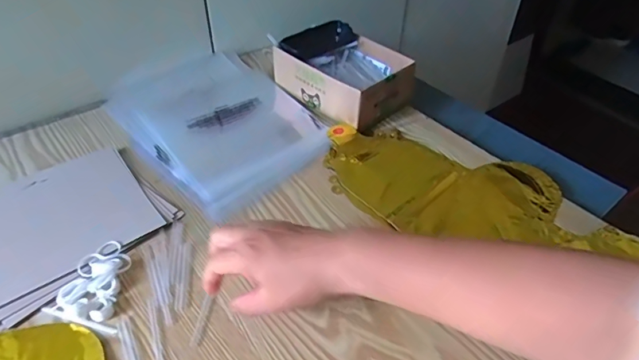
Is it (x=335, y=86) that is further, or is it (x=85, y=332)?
(x=335, y=86)

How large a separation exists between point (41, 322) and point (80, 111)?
35.8 centimetres

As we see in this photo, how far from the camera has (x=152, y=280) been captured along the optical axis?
46.1 cm

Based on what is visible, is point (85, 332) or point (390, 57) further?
point (390, 57)

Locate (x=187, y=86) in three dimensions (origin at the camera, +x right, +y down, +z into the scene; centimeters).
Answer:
(-20.9, -14.7, 71.9)

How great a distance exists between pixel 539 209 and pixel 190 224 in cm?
41.5

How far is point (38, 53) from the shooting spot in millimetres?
679

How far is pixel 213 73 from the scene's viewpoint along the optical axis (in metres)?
0.753

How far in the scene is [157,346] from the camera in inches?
16.10

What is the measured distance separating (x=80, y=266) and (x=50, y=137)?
0.263 metres

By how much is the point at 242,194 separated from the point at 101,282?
18.4cm

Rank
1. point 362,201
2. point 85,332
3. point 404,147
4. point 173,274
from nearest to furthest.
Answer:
1. point 85,332
2. point 173,274
3. point 362,201
4. point 404,147

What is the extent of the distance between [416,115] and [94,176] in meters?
0.449

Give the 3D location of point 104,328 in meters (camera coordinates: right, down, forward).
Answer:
(-0.199, 0.137, 0.419)

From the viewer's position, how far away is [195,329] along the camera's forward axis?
42.3 cm

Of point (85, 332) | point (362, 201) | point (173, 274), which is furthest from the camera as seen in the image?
point (362, 201)

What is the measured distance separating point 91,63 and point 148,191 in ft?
0.956

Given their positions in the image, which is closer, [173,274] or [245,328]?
[245,328]

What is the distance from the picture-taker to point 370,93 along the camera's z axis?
61.2 centimetres

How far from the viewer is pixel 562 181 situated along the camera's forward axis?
0.626 meters

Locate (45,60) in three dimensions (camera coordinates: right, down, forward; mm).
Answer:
(-413, -180, 685)

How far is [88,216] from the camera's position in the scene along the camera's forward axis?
524 mm

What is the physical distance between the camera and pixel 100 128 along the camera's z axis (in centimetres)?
64.3
